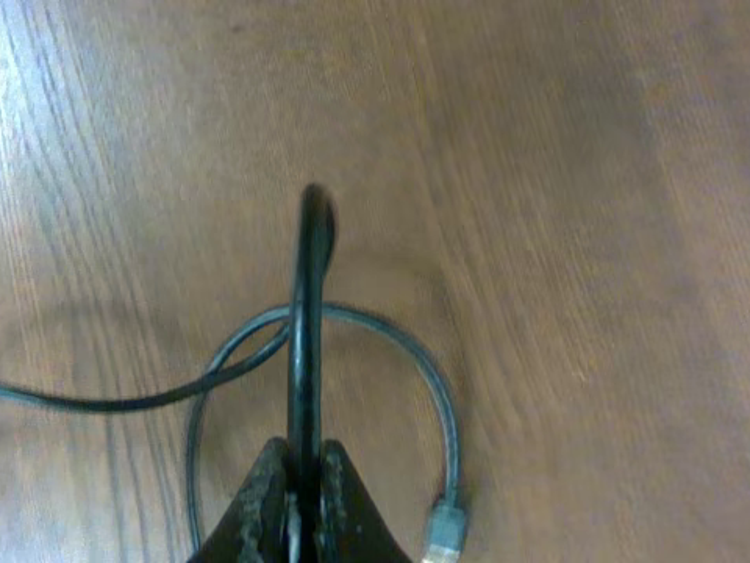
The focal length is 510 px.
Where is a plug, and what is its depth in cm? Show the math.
Position in the image: (447, 518)
Edges: (426, 529), (465, 535)
Span in pixels = √((465 - 426)² + (535 - 529)²) = 39 px
Physical span ≈ 1.6 cm
Depth = focal length · physical span / span in pixels = 510 · 1.6 / 39 = 20.9 cm
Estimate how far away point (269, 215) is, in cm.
23.0
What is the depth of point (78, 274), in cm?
23.2
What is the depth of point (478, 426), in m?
0.216
